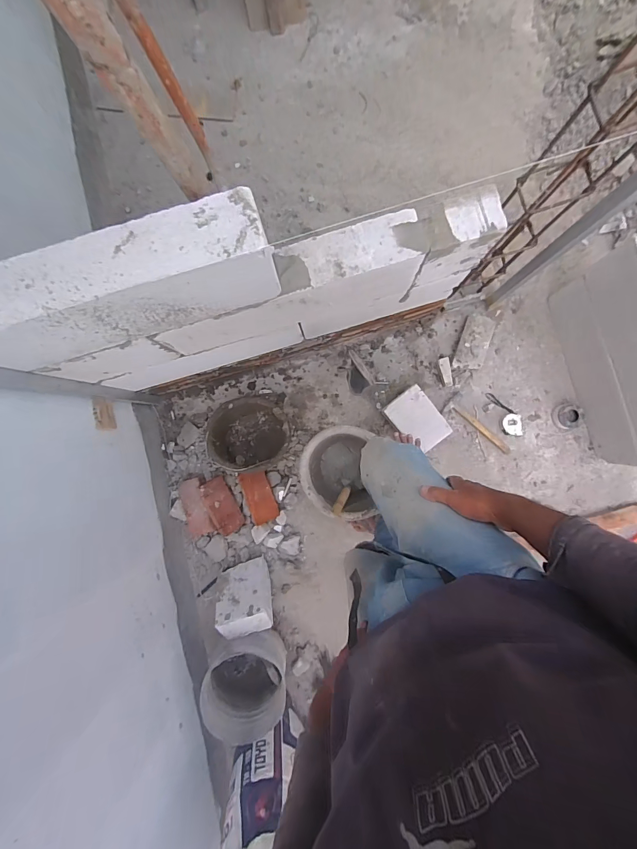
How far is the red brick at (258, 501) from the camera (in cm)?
125.8
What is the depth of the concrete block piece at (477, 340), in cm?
126.1
